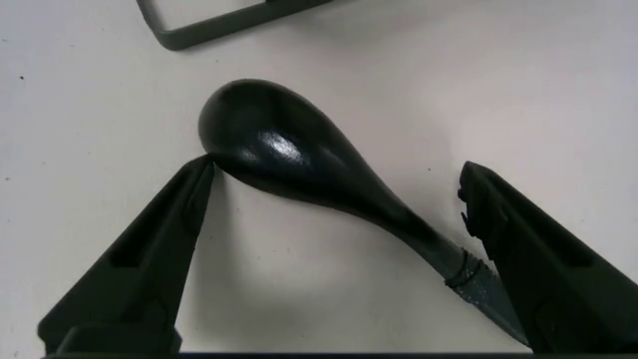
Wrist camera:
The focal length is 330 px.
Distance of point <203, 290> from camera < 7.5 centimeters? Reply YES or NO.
NO
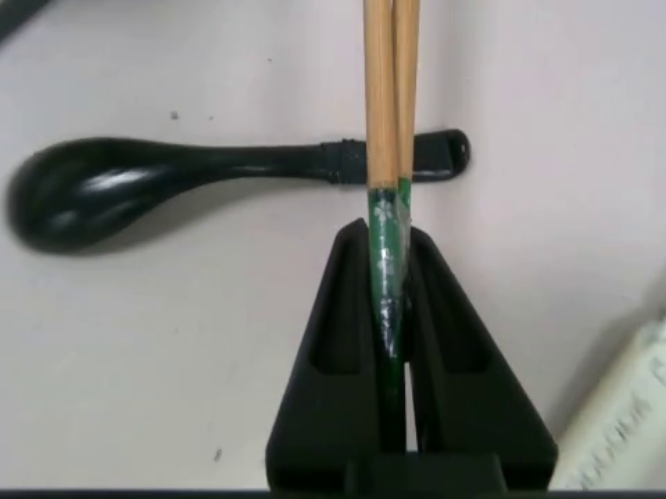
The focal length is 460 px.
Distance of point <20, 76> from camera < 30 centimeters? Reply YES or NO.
YES
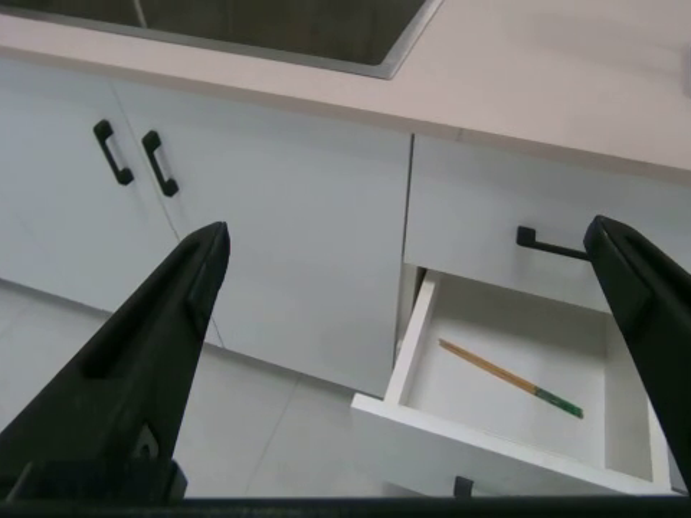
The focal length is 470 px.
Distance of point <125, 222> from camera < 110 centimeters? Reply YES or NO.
YES
